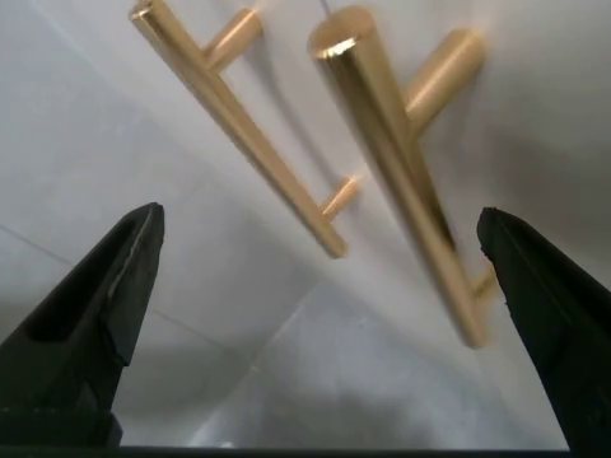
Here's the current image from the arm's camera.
[INFO] camera proximity the spot at 326,353 vs the spot at 199,222: spot at 199,222
[INFO] farthest of the spot at 169,186 and the spot at 218,272: spot at 218,272
[INFO] the spot at 41,68 depth estimate (inches): 18.6
[INFO] lens-to-spot at 199,280 distance (inches): 26.6
[INFO] direct distance the spot at 169,186–the spot at 211,182 (inches): 2.5
[INFO] the spot at 211,182 z distance from camera (inches): 24.5
